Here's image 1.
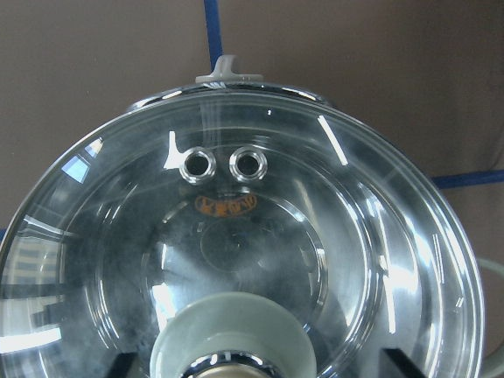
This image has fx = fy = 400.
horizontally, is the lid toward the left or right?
right
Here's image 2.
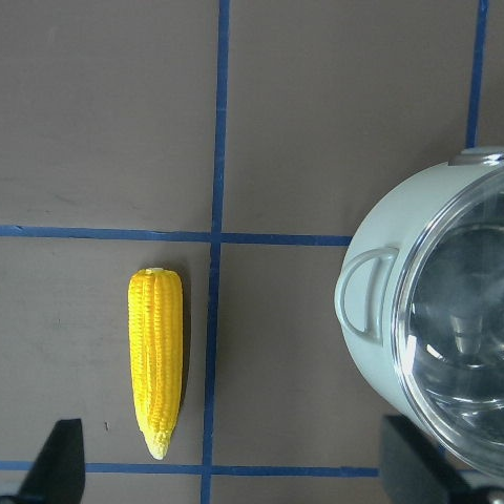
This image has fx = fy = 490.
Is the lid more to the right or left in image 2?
right
